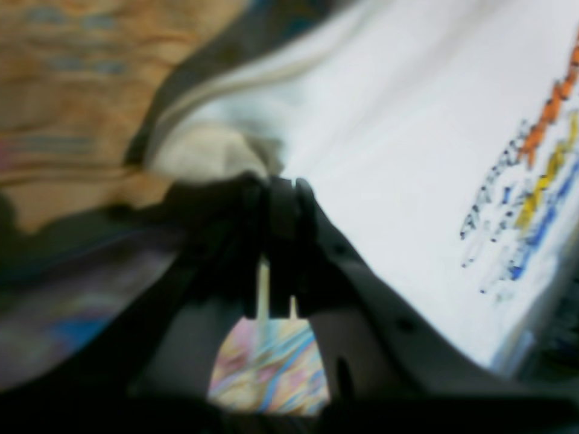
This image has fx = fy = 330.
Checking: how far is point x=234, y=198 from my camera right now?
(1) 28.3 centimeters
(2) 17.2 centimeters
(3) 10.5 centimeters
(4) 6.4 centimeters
(3)
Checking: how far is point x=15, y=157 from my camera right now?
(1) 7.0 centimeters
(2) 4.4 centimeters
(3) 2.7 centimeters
(1)
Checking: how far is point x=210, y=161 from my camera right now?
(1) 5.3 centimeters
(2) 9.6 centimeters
(2)
